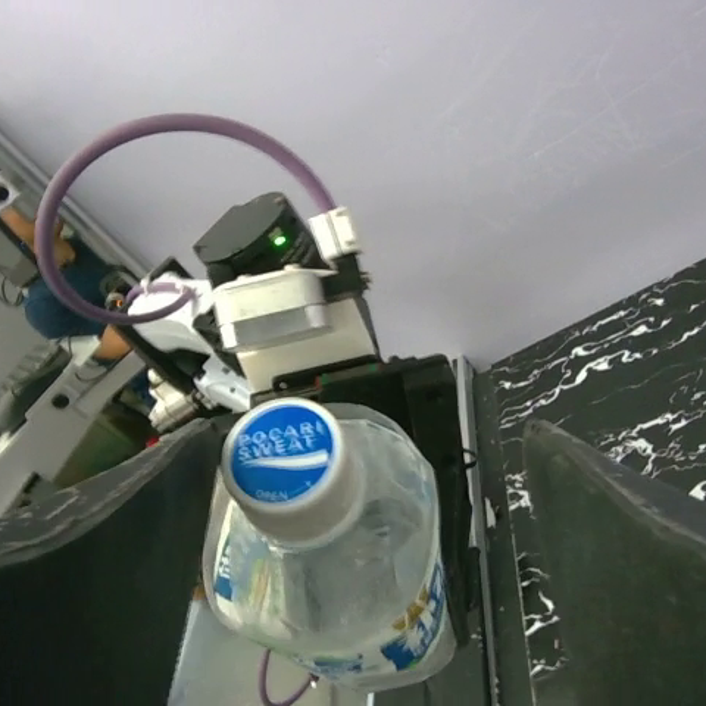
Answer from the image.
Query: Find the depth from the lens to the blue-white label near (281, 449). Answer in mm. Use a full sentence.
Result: The estimated depth of the blue-white label near (281, 449) from the camera is 132 mm.
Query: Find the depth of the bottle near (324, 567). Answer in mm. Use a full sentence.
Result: The estimated depth of the bottle near (324, 567) from the camera is 143 mm.
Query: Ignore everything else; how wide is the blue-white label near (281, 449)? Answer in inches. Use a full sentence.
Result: A gripper closing on the blue-white label near (281, 449) needs an opening of about 0.9 in.
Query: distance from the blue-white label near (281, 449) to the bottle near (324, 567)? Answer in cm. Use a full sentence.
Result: The distance of the blue-white label near (281, 449) from the bottle near (324, 567) is about 3.5 cm.
